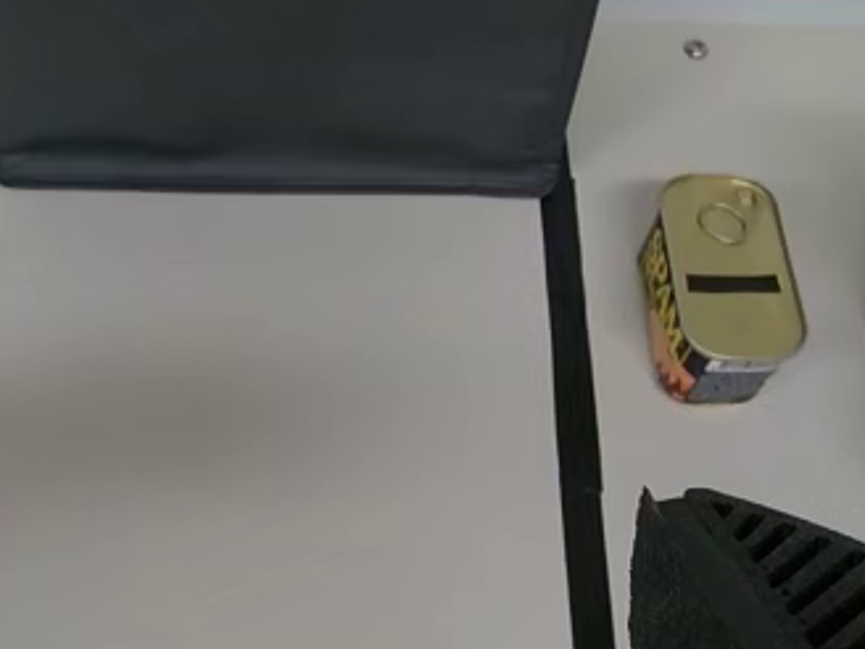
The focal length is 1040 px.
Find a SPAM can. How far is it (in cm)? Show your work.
Position in the image: (723, 299)
Edge pixels: (701, 176), (739, 402)
Size in pixels = sqrt((739 - 701)**2 + (402 - 176)**2) = 229 px
Actual size ~ 10.9 cm
Depth = focal length * actual size / size in pixels = 1040 * 10.9 / 229 = 49.5 cm
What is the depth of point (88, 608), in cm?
44.5
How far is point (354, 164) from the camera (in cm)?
53.1
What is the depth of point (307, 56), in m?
0.465
